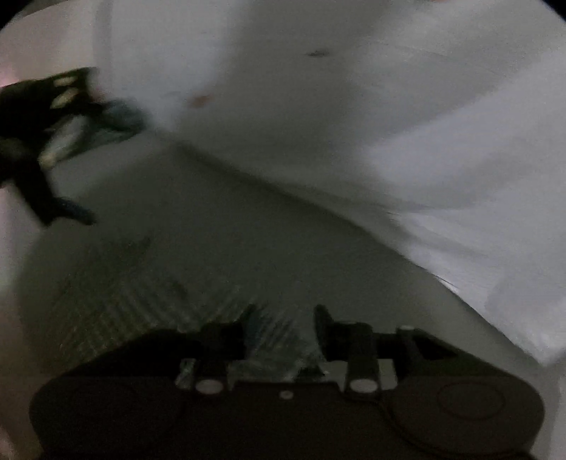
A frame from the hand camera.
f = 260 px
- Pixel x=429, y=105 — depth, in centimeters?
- approx. 25.5cm
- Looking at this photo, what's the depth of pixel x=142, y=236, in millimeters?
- approx. 406mm
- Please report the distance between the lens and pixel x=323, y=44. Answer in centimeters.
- approx. 27.3cm
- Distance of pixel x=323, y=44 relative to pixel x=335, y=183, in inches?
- approx. 8.6in
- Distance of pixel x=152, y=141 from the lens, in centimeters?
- approx. 62.6cm
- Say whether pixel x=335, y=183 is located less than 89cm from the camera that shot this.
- yes
